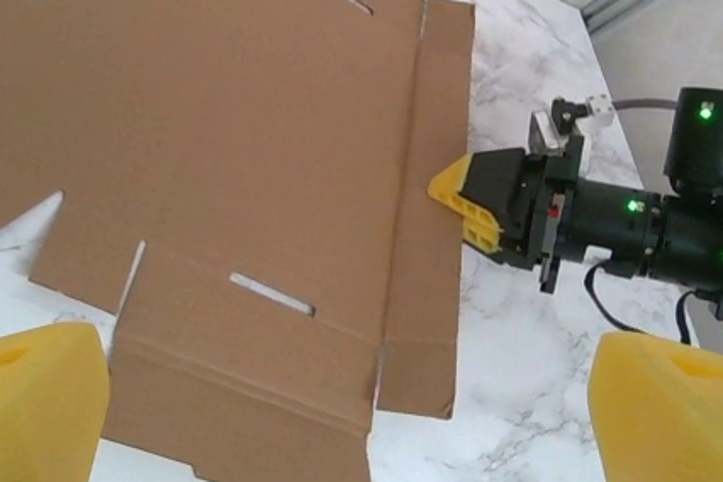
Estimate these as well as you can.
What's the left-right separation from the fingertips to the cardboard at (38,14)?
A. left 18 centimetres
B. right 18 centimetres
A
19 centimetres forward along the gripper axis — would that still leave it short of the cardboard at (38,14)?
A. Yes
B. No
A
